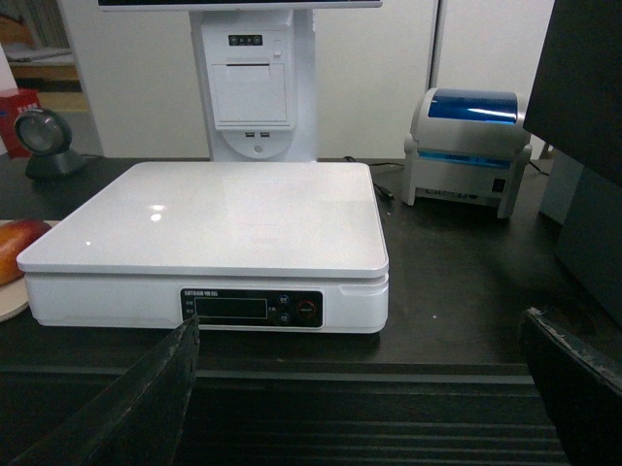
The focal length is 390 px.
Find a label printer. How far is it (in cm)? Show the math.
Location: (468, 147)
Endpoints: (405, 140), (529, 159)
Span in the image = √((529 − 405)² + (159 − 140)²) = 125 px
Actual span ≈ 18.3 cm
Distance from the camera = focal length × actual span / span in the image = 390 × 18.3 / 125 = 57.1 cm
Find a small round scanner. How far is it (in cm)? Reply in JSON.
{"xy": [43, 141], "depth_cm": 76.7}
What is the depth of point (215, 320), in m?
0.367
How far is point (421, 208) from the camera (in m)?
0.658
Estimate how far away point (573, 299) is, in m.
0.449
